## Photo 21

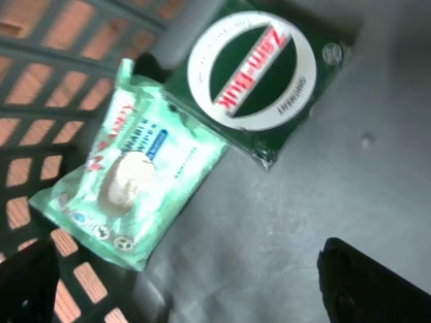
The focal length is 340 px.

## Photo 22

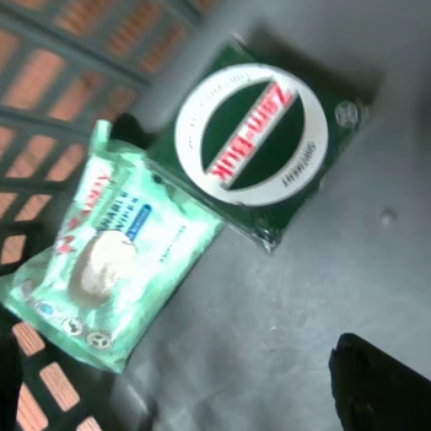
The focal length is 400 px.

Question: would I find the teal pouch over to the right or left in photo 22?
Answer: left

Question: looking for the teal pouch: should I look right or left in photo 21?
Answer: left

